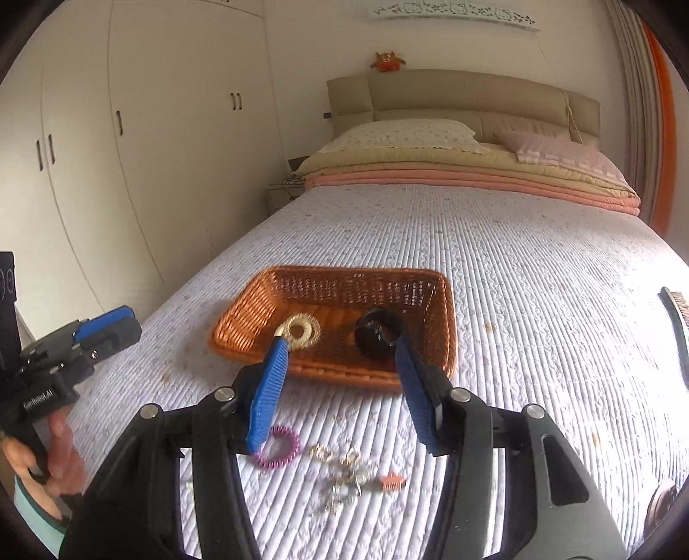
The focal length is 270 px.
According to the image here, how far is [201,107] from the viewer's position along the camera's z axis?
3.590 ft

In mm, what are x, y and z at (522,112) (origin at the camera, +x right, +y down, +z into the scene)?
(1076, -1005, 1075)

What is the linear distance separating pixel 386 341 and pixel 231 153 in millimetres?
1594

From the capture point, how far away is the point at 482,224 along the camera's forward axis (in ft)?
2.084

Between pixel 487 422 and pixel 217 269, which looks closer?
pixel 487 422

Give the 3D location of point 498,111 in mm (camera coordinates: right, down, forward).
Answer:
(916, -999, 1138)

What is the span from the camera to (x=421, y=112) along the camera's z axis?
1.309 metres

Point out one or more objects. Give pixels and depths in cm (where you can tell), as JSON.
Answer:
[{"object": "black hair tie", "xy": [379, 334]}, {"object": "small orange comb", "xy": [392, 480], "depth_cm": 18.4}]

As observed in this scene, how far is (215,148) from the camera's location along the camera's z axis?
4.177 ft

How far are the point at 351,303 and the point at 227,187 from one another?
1.392 meters

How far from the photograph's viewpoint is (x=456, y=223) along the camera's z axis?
25.76 inches

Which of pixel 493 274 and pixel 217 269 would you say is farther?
pixel 217 269

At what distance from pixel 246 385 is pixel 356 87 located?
5.851ft

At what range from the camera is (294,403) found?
0.281 metres

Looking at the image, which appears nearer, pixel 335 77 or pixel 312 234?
pixel 312 234

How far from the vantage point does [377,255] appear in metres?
0.549

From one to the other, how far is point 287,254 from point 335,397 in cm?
39.5

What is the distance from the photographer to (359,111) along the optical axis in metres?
1.435
